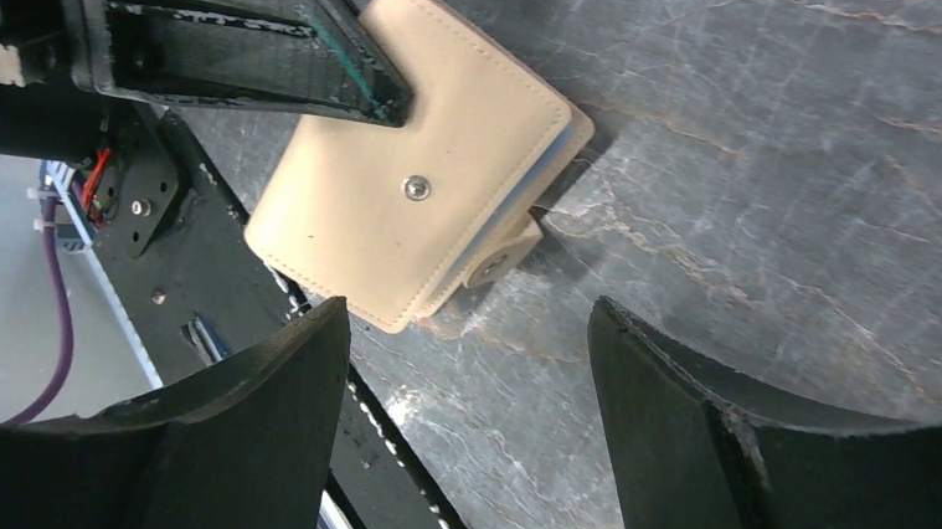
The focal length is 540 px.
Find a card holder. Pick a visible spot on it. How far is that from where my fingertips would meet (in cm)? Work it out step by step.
Where the fingertips would meet: pixel (468, 307), depth ≈ 15.0 cm
Card holder: pixel (390, 220), depth ≈ 18.2 cm
Ahead = object depth - fingertip depth = 18.2 - 15.0 = 3.2 cm
Right of the fingertips ≈ -2.7 cm
Down from the fingertips ≈ -2.6 cm
Distance = √(ahead² + right² + down²) = √(3.2² + (-2.7)² + (-2.6)²) = 4.9 cm
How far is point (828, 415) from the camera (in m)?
0.071
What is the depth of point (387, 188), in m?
0.177
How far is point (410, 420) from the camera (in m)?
0.234
